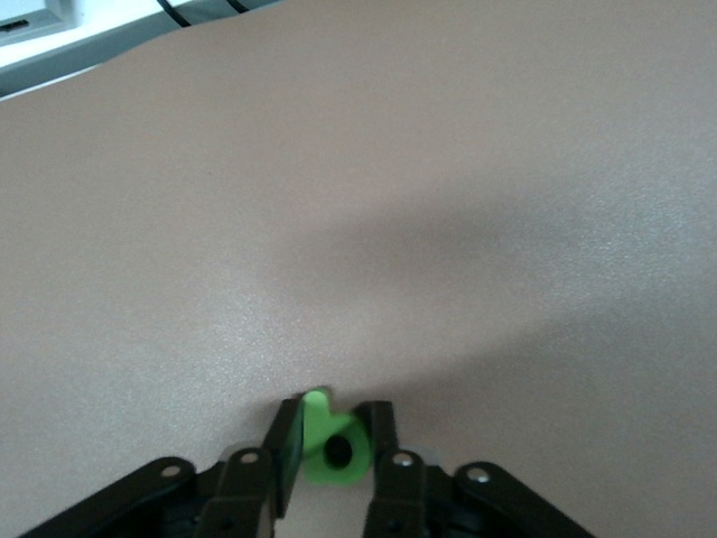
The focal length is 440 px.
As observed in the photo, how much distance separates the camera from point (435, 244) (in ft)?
0.55

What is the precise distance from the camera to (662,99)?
0.17 metres

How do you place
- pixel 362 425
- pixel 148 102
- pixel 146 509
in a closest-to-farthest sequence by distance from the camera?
1. pixel 146 509
2. pixel 362 425
3. pixel 148 102

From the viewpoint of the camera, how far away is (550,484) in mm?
156

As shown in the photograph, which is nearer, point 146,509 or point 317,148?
point 146,509

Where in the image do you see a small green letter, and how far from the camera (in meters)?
(333, 451), 0.156 meters

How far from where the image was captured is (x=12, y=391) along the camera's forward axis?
16.8 centimetres

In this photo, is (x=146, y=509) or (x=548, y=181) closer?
(x=146, y=509)

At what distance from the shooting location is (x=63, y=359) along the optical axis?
0.552 ft

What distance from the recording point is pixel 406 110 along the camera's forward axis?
17.2cm

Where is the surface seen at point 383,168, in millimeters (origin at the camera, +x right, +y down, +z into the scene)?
(8, -41, 170)

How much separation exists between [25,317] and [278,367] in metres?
0.10

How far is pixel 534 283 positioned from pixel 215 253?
0.404ft

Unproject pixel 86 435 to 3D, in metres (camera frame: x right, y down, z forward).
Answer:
(-0.106, 0.062, 0.165)

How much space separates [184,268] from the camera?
170 mm

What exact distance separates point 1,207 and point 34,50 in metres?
0.08

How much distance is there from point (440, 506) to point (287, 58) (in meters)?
0.17

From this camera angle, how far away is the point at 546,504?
9.9 centimetres
